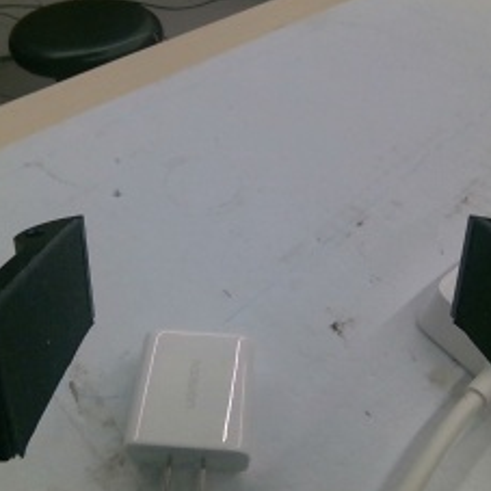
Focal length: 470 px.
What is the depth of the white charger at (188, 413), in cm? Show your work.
True span ~ 5.2 cm
Edge pixels: (186, 467), (192, 330)
Apparent span = sqrt((192 - 186)**2 + (467 - 330)**2) = 137 px
Depth = focal length * true span / apparent span = 470 * 5.2 / 137 = 17.8 cm
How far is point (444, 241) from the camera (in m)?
0.275
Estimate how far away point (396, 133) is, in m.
0.343
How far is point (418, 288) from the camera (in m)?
0.251
